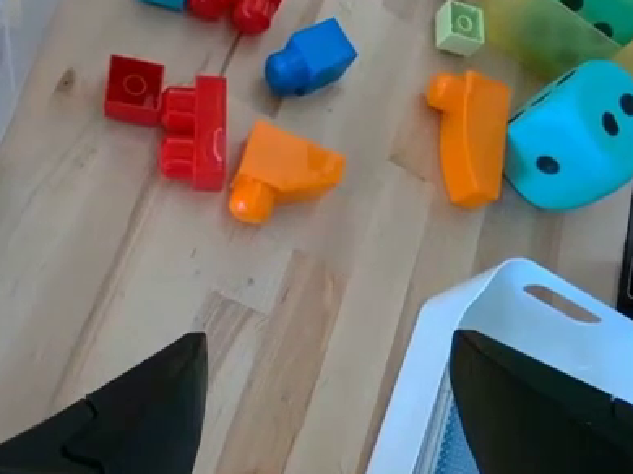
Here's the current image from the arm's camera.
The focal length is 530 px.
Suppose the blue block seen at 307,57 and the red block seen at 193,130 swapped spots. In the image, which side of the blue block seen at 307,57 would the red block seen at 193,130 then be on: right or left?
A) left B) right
B
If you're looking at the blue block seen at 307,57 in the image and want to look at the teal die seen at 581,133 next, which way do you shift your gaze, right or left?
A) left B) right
B
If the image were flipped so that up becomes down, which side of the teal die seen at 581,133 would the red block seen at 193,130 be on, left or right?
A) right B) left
B
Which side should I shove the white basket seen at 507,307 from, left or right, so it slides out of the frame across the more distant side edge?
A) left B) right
B
